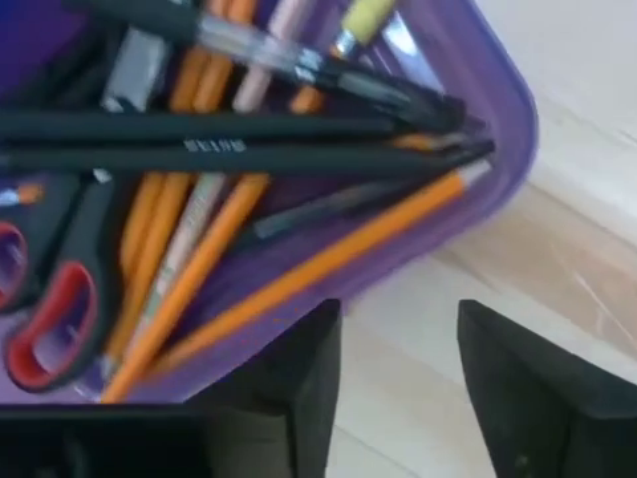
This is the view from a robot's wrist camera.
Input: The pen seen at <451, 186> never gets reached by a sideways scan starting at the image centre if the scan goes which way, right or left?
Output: left
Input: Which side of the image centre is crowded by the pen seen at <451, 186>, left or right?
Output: right
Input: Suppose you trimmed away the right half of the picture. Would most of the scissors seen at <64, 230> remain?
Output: yes
